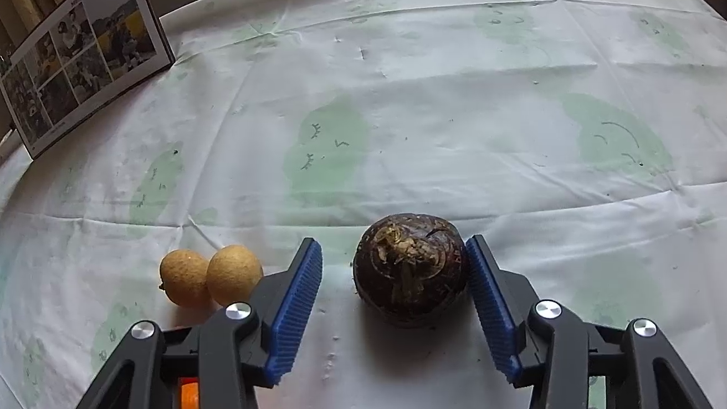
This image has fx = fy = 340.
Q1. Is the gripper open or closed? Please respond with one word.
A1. Open

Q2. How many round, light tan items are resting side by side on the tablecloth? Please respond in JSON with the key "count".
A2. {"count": 2}

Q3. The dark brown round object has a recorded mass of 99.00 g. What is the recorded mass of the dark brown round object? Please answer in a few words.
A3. 99.00 g

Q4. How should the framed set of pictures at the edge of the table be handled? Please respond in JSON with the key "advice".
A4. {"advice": "Hold it by the edges of its frame and avoid pressing on or scratching the pictures."}

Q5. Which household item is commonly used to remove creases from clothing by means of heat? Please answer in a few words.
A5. A clothes iron

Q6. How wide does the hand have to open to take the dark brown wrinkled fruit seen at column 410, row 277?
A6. Edge to edge, the dark brown wrinkled fruit seen at column 410, row 277 spans 1.5 inches.

